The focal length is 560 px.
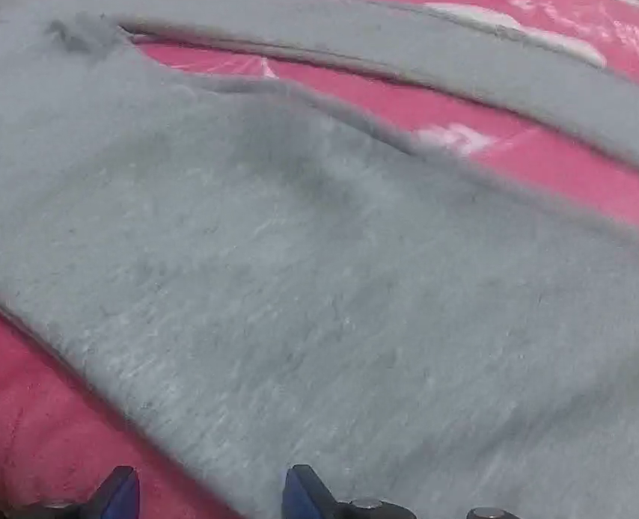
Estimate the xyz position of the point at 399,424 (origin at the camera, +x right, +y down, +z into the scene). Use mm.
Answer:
(29, 55, 186)

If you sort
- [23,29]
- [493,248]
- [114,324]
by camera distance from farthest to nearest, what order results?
[23,29] → [493,248] → [114,324]

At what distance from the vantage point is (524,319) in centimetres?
22.7

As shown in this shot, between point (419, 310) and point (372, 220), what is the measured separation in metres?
0.054

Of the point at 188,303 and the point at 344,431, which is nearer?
the point at 344,431

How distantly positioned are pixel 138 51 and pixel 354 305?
302 millimetres

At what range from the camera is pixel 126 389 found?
0.185 m

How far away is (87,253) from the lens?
23.8 centimetres

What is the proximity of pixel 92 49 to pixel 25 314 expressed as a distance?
267mm

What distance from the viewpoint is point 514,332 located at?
8.72 inches

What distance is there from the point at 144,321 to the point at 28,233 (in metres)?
0.090

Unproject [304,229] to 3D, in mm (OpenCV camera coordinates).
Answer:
(-7, -14, 255)

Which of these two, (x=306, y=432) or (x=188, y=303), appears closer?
(x=306, y=432)

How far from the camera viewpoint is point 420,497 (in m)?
0.166

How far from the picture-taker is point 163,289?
0.224 metres

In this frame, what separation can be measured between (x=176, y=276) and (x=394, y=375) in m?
0.099

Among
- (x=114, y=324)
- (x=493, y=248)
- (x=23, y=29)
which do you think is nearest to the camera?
(x=114, y=324)

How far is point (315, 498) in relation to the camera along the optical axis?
0.102m

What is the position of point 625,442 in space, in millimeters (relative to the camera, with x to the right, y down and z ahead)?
(123, 64, 187)

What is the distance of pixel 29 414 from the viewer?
187 millimetres

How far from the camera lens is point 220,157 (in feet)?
0.953

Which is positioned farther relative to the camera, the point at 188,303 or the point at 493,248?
the point at 493,248

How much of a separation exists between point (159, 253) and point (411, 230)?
0.115 meters
